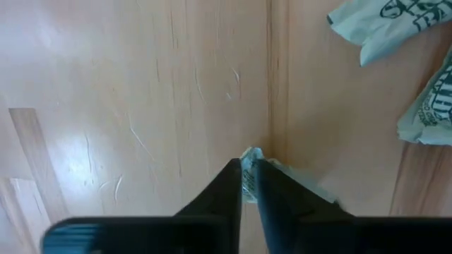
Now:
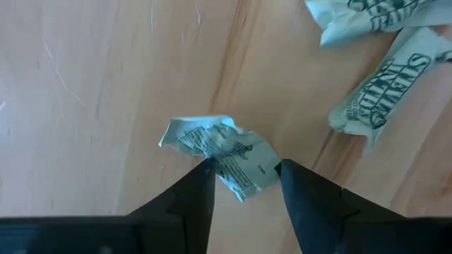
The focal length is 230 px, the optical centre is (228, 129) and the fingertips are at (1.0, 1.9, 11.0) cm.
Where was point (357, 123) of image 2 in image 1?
[436, 128]
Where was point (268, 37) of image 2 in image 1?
[305, 70]
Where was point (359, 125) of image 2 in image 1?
[440, 131]
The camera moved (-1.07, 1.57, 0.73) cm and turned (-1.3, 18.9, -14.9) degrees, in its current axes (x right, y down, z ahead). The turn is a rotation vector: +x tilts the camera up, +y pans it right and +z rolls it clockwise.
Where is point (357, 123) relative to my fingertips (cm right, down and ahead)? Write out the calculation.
Same point in image 1: (436, 128)
Lens distortion: small
With the camera's turn undone = (436, 128) rotated by (1.3, -18.9, 14.9) degrees = (323, 158)
Shift in y = 158 - 123 = 35 px
Pixels from centre = 158 - 129 = 29 px
Depth = (focal length × move down - pixels from centre × move ahead) / shift = (230 × 1.57 - 29 × 0.73) / 35 = (361.1 - 21.17) / 35 = 339.93 / 35 = 9.7 cm
Right of the camera = (x - centre x) × depth / focal length = (357 - 228) × 9.7 / 230 = 5.4 cm
Down from the camera = (y - centre y) × depth / focal length = (123 - 129) × 9.7 / 230 = -0.3 cm
Offset = (right, down, depth) - fingertips = (5.4, -0.3, 9.7) - (1.0, 1.9, 11.0) = (4.4, -2.2, -1.3) cm
Is that point where the fingertips would close? no
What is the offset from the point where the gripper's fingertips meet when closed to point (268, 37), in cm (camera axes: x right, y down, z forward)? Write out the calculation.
Same point in image 1: (305, 70)
Lens distortion: small
With the camera's turn undone = (305, 70) rotated by (1.3, -18.9, 14.9) degrees = (240, 79)
Shift in y = 79 - 37 = 42 px
Pixels from centre = 79 - 129 = -50 px
Depth = (focal length × move down - pixels from centre × move ahead) / shift = (230 × 1.57 - (-50) × 0.73) / 42 = (361.1 - (-36.5)) / 42 = 397.6 / 42 = 9.5 cm
Right of the camera = (x - centre x) × depth / focal length = (268 - 228) × 9.5 / 230 = 1.7 cm
Down from the camera = (y - centre y) × depth / focal length = (37 - 129) × 9.5 / 230 = -3.8 cm
Offset = (right, down, depth) - fingertips = (1.7, -3.8, 9.5) - (1.0, 1.9, 11.0) = (0.7, -5.7, -1.5) cm
Is that point where the fingertips would close? no
